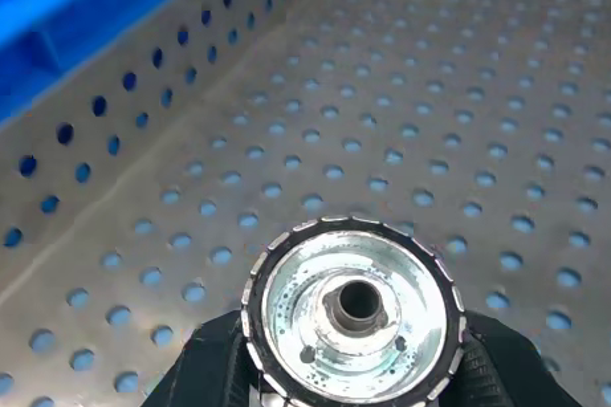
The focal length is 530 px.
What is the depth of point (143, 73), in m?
0.176
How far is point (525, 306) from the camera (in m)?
0.143
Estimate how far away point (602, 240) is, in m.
0.155
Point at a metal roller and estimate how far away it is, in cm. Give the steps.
Position in the image: (354, 310)
Opposite edges: (250, 353), (460, 301)
Size in pixels = sqrt((460 - 250)^2 + (353 - 301)^2) = 216 px
True size: about 3.6 cm
Depth = focal length * true size / size in pixels = 530 * 3.6 / 216 = 8.8 cm
